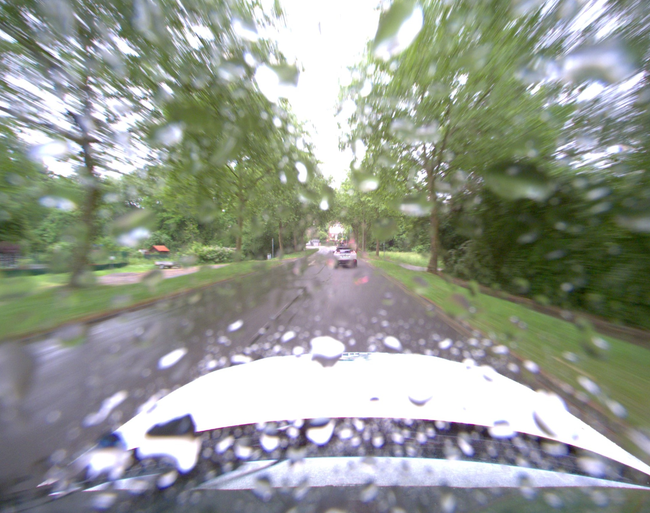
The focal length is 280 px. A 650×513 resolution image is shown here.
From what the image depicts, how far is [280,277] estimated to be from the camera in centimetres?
1462

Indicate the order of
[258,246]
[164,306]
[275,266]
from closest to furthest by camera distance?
1. [164,306]
2. [275,266]
3. [258,246]

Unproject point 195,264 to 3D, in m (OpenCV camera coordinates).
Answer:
(-16.50, 0.93, 37.84)

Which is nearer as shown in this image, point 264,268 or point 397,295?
point 397,295

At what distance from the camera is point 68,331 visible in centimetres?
597

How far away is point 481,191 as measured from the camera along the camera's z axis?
1585cm

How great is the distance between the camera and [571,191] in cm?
1149

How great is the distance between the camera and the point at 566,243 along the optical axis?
1172 cm

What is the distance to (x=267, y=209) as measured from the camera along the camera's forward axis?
146 ft

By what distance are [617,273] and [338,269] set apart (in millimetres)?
13393

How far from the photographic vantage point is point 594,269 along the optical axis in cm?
1055

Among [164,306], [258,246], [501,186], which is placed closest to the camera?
[164,306]

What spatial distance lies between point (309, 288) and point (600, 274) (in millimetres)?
10721

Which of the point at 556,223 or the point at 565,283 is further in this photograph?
the point at 556,223

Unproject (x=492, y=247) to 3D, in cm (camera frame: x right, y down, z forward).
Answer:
(1087, -55, 1744)

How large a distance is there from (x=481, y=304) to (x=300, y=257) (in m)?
30.4

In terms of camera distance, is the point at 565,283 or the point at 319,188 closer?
the point at 565,283

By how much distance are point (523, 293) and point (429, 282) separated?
336 inches

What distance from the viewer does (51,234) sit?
5701 cm

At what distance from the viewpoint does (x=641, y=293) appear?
933 centimetres

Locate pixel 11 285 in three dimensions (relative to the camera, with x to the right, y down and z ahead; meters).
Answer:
(-18.62, 1.68, 18.39)

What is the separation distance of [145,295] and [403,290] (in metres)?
7.79

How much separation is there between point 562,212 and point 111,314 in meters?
16.9
